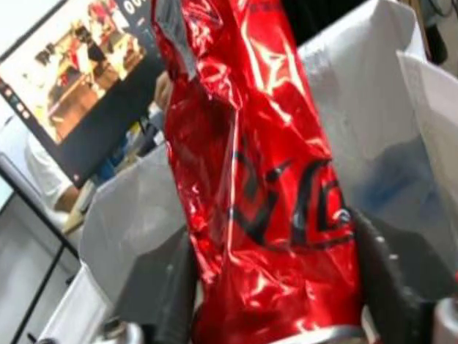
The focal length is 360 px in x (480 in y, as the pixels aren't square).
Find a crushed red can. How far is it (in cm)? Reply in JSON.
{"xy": [267, 216], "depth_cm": 10.3}
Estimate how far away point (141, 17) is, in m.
1.19
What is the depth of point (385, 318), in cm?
9.4
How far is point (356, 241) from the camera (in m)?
0.11
